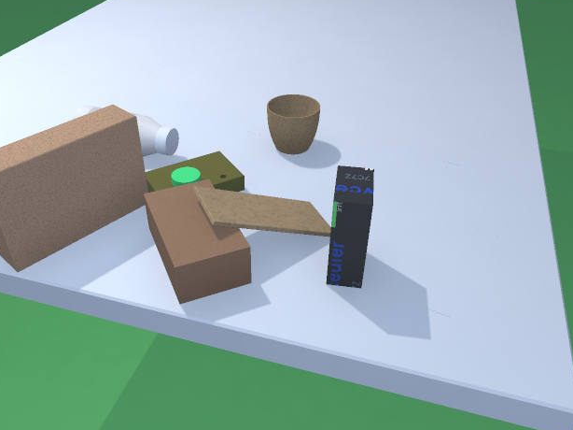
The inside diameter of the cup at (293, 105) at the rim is 5.6 centimetres.
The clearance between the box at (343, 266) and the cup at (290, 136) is 15.2 centimetres.
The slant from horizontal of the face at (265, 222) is 23°.
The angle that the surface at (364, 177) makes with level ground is 0°.
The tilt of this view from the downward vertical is 53°.
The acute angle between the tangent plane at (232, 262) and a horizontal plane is 90°.
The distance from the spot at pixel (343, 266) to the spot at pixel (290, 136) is 20.6 centimetres.
